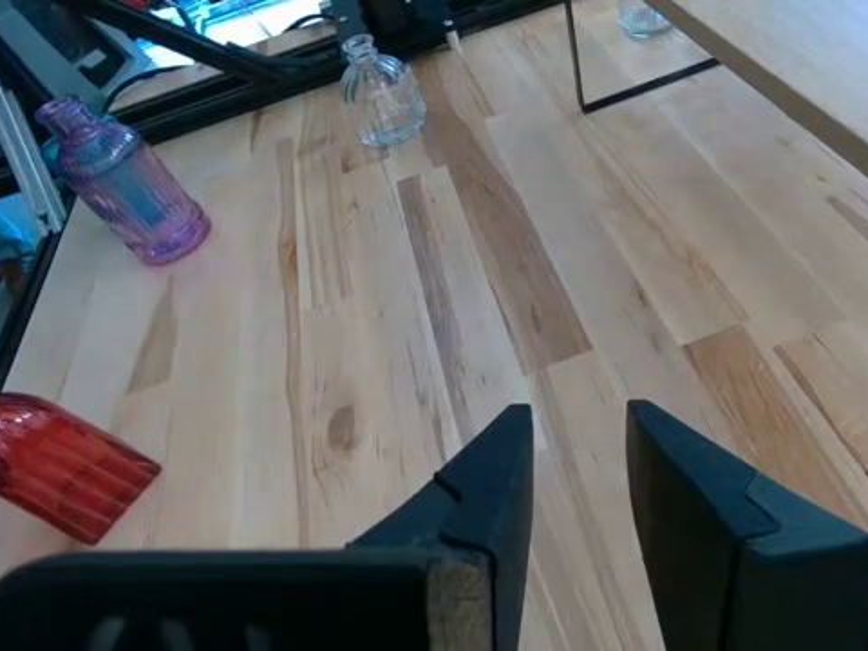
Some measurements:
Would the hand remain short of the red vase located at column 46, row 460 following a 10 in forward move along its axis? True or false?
False.

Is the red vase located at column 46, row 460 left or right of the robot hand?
Left.

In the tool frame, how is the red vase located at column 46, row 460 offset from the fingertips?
Left 10.1 in; down 4.4 in; forward 6.2 in.

